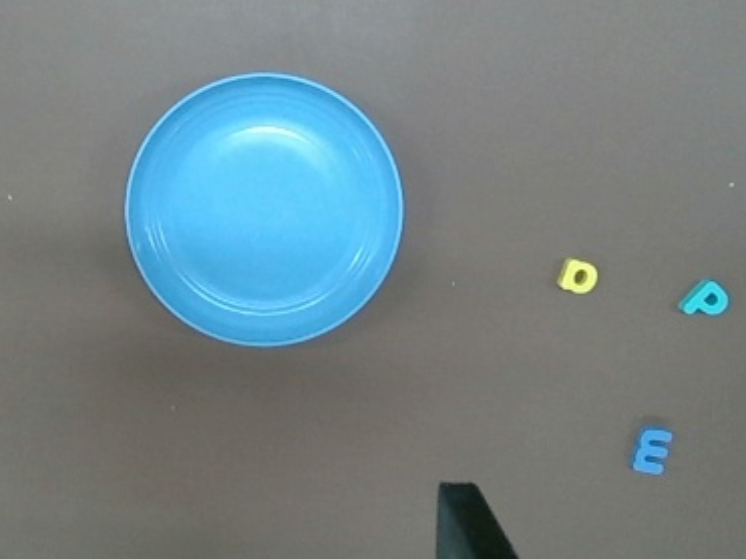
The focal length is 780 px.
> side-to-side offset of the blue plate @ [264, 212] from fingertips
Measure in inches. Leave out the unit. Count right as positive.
+0.5
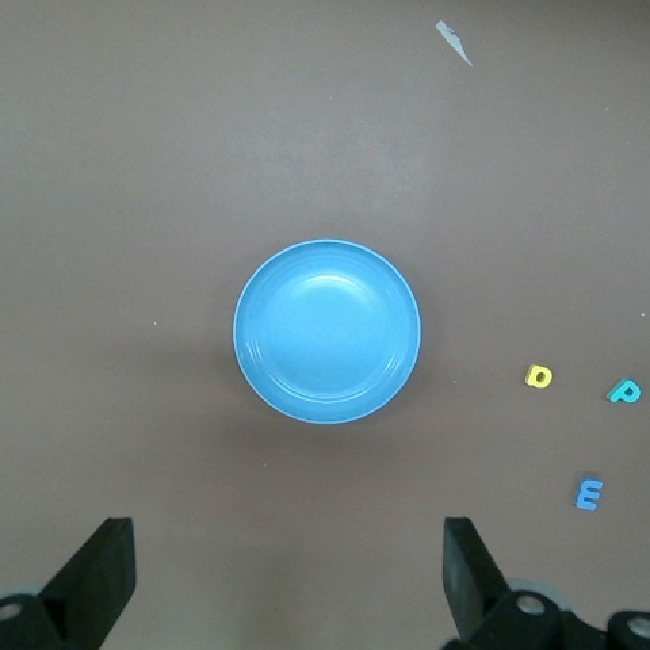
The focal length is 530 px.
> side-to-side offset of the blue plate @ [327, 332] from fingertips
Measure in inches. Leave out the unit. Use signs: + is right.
+0.5
